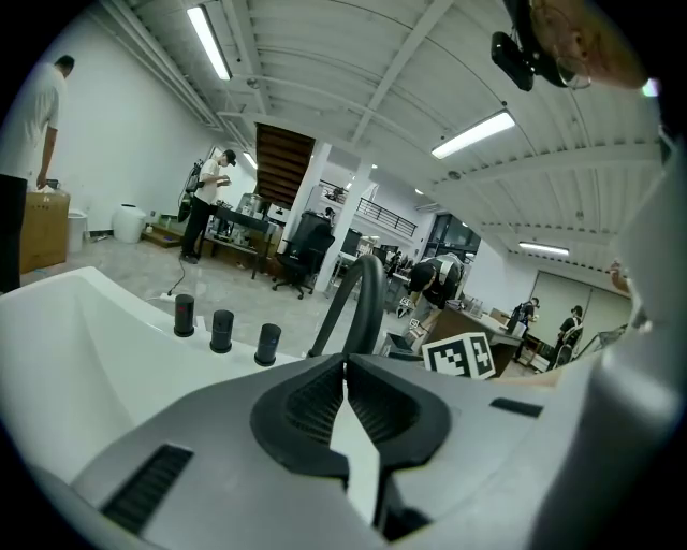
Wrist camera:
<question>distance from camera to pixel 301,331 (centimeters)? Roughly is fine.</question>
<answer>roughly 153 cm</answer>
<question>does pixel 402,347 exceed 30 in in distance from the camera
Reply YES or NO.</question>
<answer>YES</answer>
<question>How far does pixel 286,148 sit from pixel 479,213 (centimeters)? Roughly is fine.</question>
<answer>roughly 474 cm</answer>
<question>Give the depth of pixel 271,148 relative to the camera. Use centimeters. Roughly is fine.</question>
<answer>roughly 294 cm</answer>
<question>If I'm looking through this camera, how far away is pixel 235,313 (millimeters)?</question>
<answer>roughly 1346 mm</answer>
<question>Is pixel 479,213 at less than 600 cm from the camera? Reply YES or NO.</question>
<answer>YES</answer>
